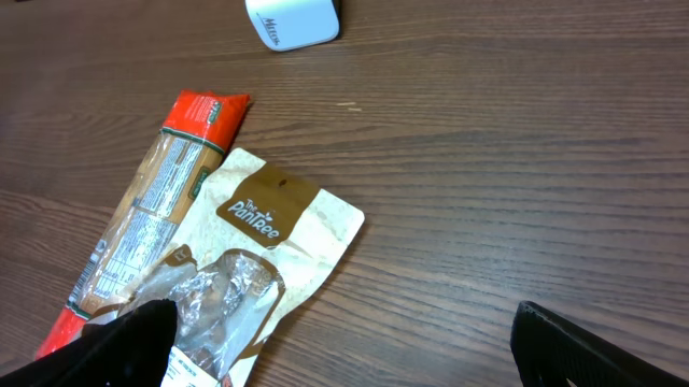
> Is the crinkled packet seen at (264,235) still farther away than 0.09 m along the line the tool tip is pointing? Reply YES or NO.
YES
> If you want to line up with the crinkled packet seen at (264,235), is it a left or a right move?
Confirmed: left.
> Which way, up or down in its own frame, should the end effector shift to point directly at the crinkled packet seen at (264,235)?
Move the gripper down.
